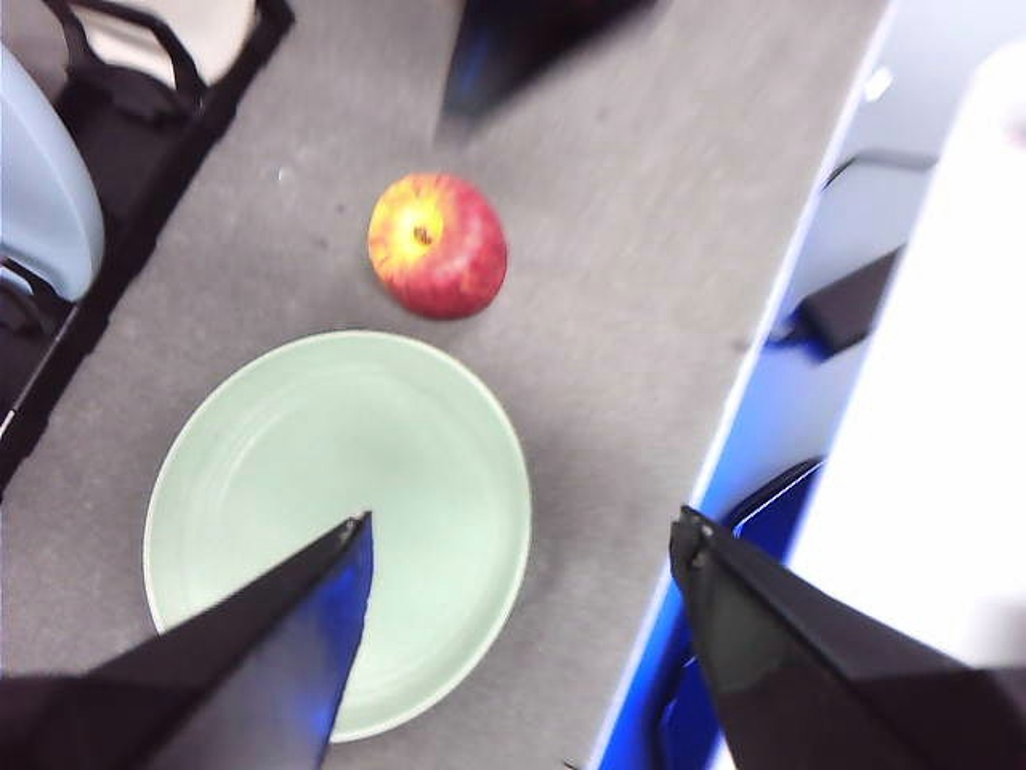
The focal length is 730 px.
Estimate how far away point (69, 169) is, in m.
0.347
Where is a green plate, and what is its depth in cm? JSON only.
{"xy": [343, 424], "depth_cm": 39.8}
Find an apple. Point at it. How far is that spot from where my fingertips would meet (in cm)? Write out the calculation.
Where the fingertips would meet: pixel (524, 533), depth ≈ 13.3 cm
Apple: pixel (436, 244), depth ≈ 35.7 cm
Ahead = object depth - fingertip depth = 35.7 - 13.3 = 22.4 cm
Right of the fingertips ≈ -4.3 cm
Down from the fingertips ≈ -9.6 cm
Straight-line distance = sqrt(ahead^2 + right^2 + down^2) = sqrt(22.4^2 + (-4.3)^2 + (-9.6)^2) = 24.7 cm
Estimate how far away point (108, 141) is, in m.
0.470
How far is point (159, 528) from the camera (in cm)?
37.9
